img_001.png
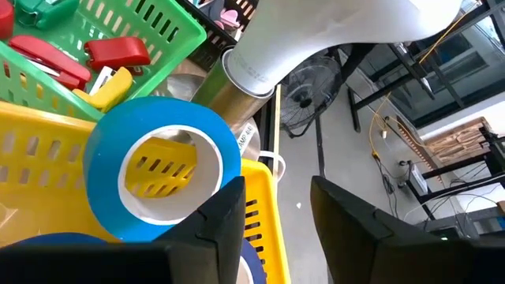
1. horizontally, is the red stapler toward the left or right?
left
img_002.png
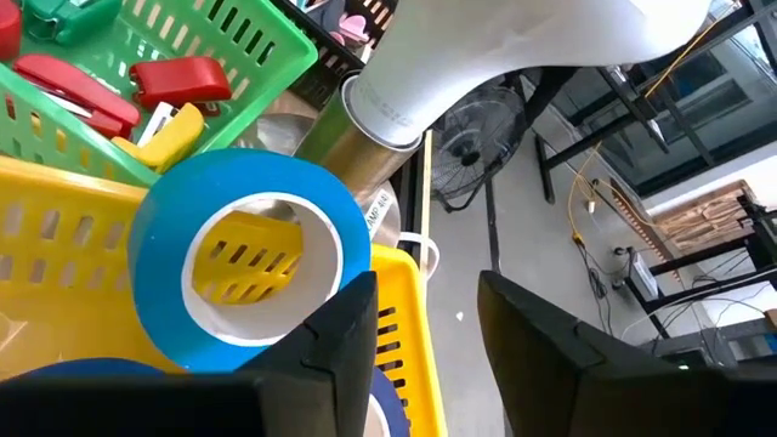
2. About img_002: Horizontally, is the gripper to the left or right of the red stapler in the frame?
right
